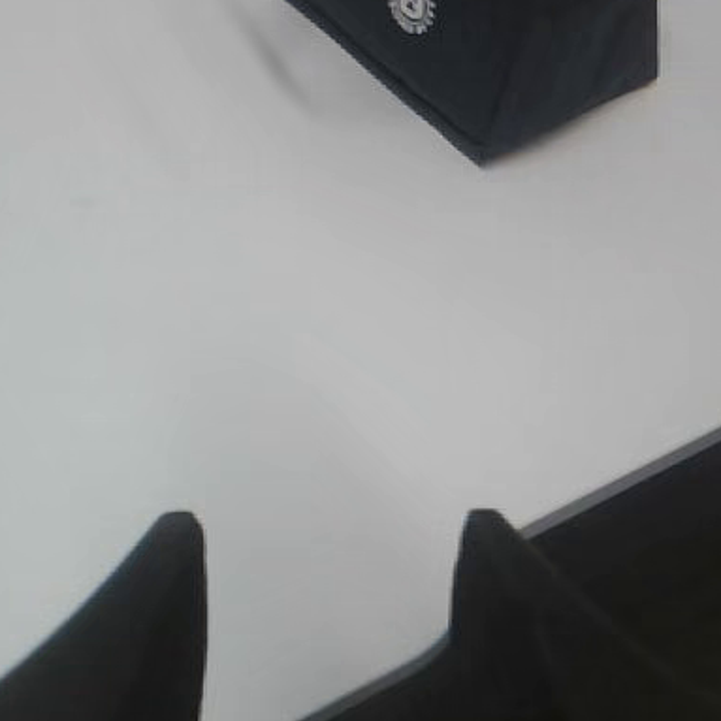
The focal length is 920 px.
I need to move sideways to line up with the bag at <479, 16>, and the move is 7.4cm to the right.
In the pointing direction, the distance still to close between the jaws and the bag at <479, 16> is 36.4cm.
